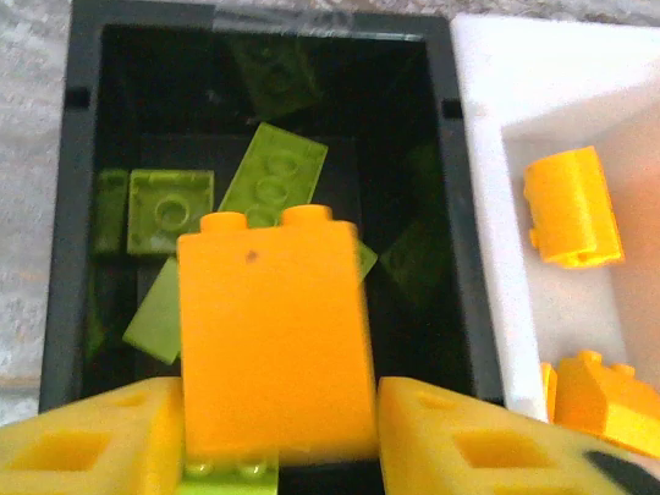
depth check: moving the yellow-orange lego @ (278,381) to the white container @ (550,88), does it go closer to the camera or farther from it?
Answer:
farther
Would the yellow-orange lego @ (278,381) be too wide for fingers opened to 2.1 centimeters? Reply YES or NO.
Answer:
YES
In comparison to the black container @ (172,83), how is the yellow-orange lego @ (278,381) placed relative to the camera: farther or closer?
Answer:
closer
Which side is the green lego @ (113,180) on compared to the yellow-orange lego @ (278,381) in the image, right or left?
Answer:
left
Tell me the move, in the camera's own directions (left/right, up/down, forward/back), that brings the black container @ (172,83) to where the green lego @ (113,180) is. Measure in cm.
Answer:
left 1.6 / down 3.6 / back 1.7
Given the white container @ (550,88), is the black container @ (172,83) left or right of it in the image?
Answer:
left
